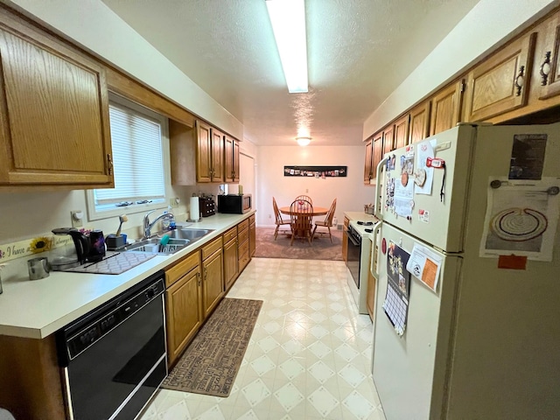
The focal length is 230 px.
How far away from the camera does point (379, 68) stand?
2.04m

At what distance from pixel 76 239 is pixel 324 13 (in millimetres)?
2015

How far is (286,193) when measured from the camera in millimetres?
6859

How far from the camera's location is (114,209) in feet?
6.37

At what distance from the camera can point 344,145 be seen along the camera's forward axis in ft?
21.2

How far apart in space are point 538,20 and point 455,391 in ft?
5.22

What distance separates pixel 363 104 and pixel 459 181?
2.54m

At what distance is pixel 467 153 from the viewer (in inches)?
32.8

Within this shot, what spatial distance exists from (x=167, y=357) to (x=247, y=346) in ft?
2.12

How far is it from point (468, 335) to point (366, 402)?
997 millimetres

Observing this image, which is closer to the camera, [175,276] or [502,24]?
[502,24]

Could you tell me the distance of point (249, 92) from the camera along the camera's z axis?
2.61m

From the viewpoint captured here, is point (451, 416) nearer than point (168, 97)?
Yes

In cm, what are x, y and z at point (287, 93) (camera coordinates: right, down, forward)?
(8, -133, 262)

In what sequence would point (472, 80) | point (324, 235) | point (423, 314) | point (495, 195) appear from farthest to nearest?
1. point (324, 235)
2. point (472, 80)
3. point (423, 314)
4. point (495, 195)

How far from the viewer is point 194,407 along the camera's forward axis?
1479 millimetres

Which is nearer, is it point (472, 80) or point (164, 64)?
point (472, 80)

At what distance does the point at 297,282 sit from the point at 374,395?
1828 mm

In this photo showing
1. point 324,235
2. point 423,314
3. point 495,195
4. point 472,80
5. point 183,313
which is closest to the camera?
point 495,195

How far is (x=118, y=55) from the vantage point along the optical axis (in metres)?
1.47

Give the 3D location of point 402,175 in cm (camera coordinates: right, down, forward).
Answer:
(65, -18, 122)

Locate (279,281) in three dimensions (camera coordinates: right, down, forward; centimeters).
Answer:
(-1, 104, 336)

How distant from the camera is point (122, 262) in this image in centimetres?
151
